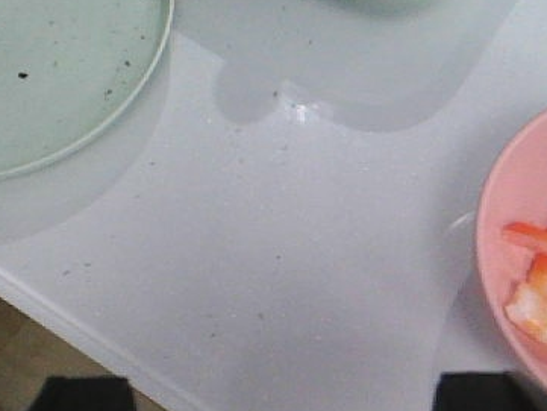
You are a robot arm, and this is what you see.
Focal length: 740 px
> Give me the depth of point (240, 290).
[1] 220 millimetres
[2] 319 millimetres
2
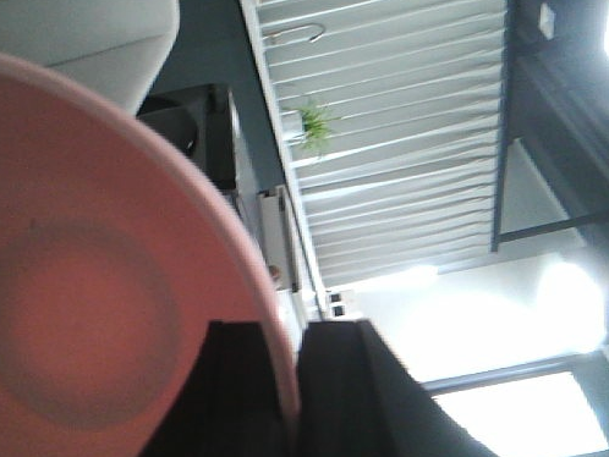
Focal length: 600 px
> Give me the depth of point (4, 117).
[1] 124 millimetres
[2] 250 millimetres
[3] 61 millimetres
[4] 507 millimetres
1
